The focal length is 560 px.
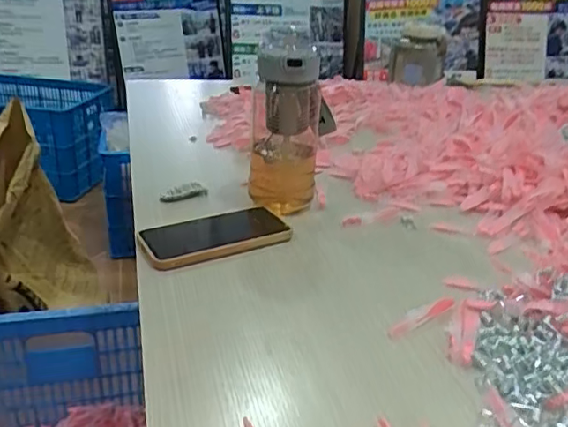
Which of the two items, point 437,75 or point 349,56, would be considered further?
point 349,56

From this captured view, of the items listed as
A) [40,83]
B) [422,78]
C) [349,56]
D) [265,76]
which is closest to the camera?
[265,76]

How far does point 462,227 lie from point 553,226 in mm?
105

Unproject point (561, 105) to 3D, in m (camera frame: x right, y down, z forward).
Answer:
(0.535, -0.209, 1.084)

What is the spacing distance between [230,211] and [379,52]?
207.9 cm

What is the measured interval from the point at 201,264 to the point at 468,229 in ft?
1.043

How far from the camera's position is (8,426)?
1.087m

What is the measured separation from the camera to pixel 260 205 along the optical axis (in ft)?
2.262

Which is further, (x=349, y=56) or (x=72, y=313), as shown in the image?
(x=349, y=56)

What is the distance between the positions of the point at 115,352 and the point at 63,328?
0.106m

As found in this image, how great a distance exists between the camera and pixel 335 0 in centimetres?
272.5

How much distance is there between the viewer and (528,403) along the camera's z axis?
0.409 metres

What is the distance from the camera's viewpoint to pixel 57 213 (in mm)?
1441

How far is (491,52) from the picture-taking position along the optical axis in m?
2.606

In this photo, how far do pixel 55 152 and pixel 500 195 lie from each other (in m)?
1.946

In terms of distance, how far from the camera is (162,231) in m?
0.624

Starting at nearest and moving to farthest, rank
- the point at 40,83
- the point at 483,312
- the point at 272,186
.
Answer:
the point at 483,312 < the point at 272,186 < the point at 40,83

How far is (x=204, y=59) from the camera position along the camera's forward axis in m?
2.569

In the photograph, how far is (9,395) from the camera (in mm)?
1063

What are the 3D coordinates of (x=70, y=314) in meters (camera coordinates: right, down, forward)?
(-0.393, 0.186, 1.033)

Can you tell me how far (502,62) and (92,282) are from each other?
84.05 inches

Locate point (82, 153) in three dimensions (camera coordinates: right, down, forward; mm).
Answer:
(-811, -240, 2259)

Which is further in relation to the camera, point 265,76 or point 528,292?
point 265,76
